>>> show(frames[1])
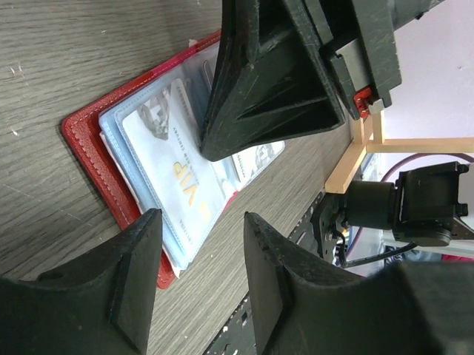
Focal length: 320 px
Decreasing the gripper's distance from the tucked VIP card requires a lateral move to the left.
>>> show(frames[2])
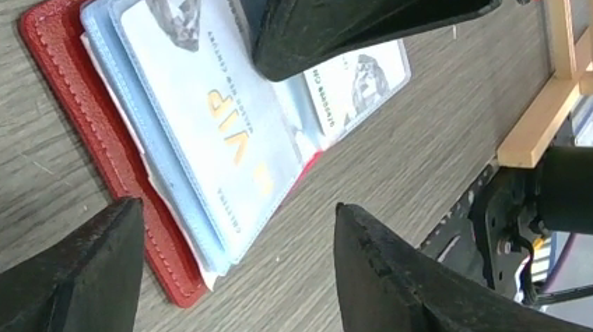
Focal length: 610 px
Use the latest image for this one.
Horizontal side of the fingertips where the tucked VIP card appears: left
